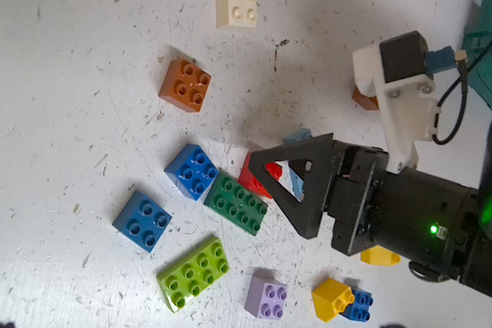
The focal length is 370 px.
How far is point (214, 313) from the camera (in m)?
0.342
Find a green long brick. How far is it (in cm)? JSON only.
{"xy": [200, 267], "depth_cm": 31.9}
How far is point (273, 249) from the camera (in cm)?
37.5
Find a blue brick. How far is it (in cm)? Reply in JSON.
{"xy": [141, 221], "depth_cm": 28.6}
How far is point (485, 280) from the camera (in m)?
0.218
